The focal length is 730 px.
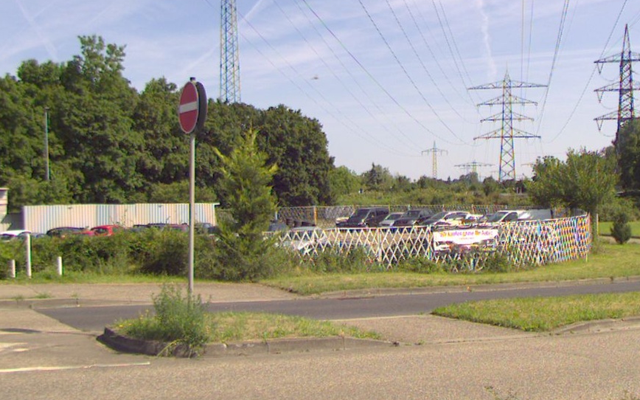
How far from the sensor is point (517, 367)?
742 cm

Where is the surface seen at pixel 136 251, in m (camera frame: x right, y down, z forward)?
(-5.21, 1.43, 21.10)

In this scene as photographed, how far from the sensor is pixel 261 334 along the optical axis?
836 centimetres

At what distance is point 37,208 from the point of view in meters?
53.5

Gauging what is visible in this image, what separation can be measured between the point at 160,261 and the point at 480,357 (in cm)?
1390

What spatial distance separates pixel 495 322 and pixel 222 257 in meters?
9.37

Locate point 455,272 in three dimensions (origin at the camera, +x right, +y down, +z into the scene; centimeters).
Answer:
(401, 205, 2110)

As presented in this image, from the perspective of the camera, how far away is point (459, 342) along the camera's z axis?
928 centimetres

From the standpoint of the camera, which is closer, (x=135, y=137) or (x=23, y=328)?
(x=23, y=328)

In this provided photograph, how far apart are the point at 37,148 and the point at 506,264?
60.4 metres

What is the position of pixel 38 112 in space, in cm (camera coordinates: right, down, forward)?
(-2856, -849, 7610)

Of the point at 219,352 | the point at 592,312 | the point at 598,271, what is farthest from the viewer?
the point at 598,271

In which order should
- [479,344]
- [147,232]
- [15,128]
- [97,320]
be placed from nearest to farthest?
1. [479,344]
2. [97,320]
3. [147,232]
4. [15,128]

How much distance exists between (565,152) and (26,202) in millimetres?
37570

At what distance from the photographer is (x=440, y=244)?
83.9 feet

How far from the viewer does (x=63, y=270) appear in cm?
1654

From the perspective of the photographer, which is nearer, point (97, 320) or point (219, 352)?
point (219, 352)

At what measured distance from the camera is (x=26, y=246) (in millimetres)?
19669

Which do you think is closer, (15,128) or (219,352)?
(219,352)

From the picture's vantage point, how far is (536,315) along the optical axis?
11235 mm

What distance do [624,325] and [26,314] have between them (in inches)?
366

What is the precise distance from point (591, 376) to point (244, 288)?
1029cm

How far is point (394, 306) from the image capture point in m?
13.8
